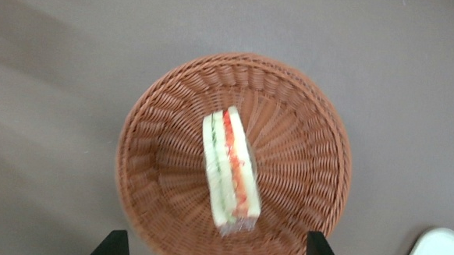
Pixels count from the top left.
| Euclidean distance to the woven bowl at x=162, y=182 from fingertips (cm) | 27.6 |
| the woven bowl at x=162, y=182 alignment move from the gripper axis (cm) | 9.7 to the left, 5.0 down |
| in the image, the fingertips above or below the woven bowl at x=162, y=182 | below |
